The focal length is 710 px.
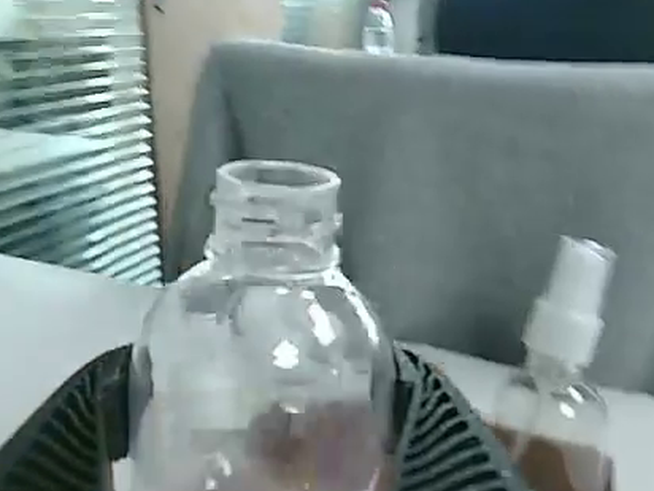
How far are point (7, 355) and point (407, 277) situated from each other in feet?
0.964

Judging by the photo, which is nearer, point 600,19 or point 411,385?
point 411,385

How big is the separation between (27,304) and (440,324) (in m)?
0.323

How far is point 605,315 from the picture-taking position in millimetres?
501

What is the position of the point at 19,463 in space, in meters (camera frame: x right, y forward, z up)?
(-0.042, 0.095, -0.030)

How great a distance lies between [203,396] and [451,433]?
0.040 meters

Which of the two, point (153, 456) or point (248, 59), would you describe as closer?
point (153, 456)

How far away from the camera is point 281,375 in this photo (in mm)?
117

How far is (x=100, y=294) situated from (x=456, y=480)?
20.40 inches

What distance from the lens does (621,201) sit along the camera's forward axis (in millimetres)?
474

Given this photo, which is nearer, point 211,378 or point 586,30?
point 211,378

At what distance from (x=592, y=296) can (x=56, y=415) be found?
0.697ft

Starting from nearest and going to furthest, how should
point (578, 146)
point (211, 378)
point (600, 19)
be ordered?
point (211, 378) < point (578, 146) < point (600, 19)

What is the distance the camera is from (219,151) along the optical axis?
59.4 cm

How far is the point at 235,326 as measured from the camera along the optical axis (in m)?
0.117

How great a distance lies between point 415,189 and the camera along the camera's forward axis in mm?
526

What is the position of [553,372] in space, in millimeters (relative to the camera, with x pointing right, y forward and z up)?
(86, 279, -48)

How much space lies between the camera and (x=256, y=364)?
0.116 m

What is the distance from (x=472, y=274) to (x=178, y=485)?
1.417 ft

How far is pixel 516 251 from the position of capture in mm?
512

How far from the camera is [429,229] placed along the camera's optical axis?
0.532 metres

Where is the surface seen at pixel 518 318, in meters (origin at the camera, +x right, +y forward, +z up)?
(0.138, 0.530, -0.053)

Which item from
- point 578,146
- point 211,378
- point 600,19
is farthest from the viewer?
point 600,19
